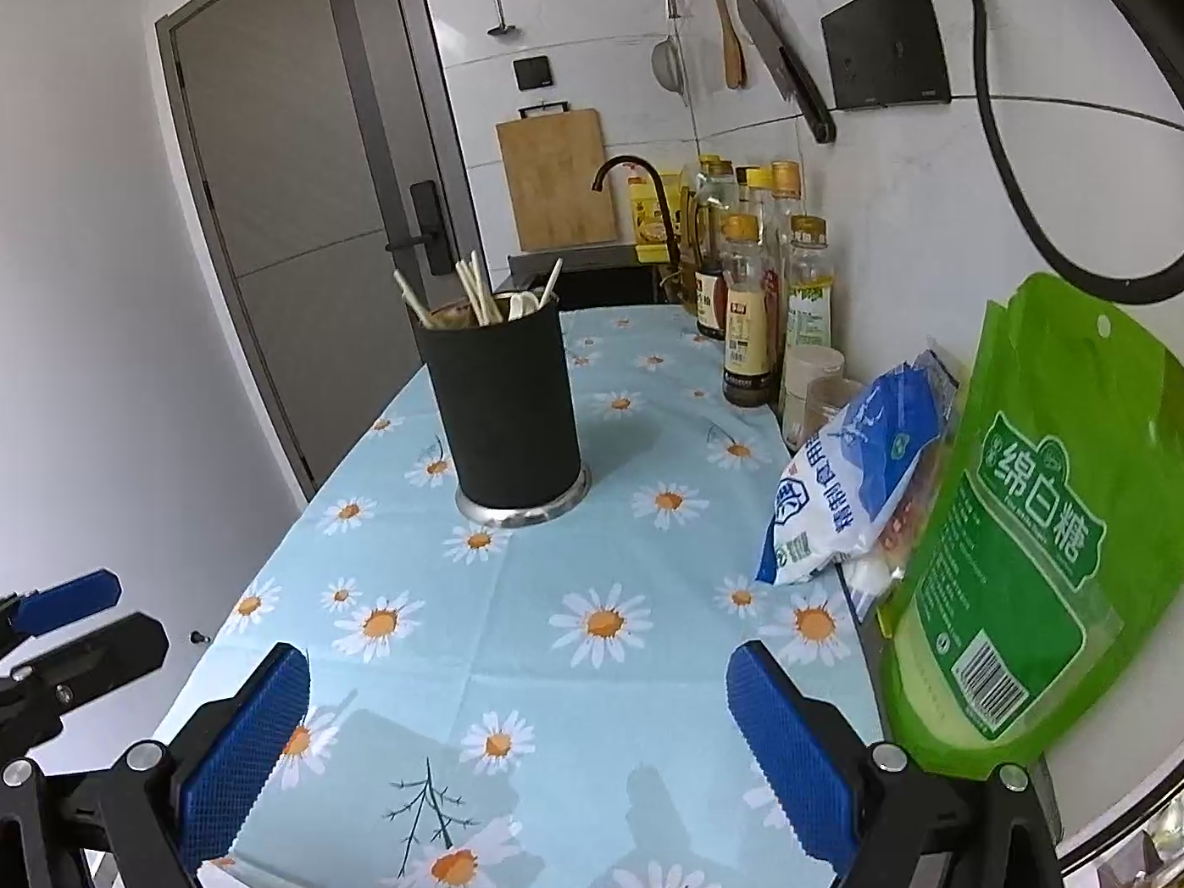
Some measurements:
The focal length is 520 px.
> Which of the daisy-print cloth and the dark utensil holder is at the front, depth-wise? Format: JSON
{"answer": "daisy-print cloth"}
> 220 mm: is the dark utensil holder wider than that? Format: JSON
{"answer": false}
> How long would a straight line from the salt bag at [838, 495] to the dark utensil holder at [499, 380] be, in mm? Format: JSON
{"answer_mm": 248}
